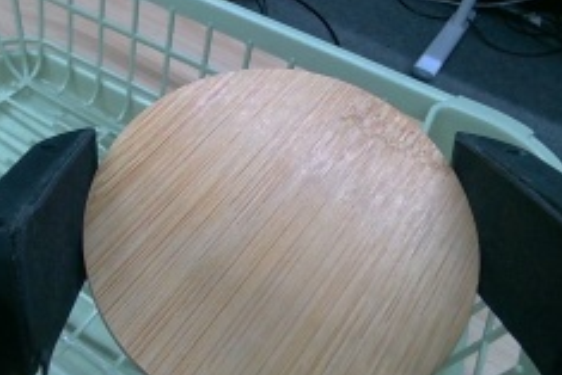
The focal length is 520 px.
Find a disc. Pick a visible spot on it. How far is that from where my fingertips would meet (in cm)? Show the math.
Where the fingertips would meet: at (267, 156), depth ≈ 11.2 cm
Disc: at (283, 235), depth ≈ 7.9 cm
Forward = object depth − fingertip depth = 7.9 − 11.2 = -3.3 cm
Right of the fingertips ≈ 0.0 cm
Down from the fingertips ≈ 1.0 cm
Straight-line distance = √(forward² + right² + down²) = √((-3.3)² + 0.0² + 1.0²) = 3.4 cm
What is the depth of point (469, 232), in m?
0.083
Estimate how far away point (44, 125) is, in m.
0.408
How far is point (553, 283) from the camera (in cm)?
6.7
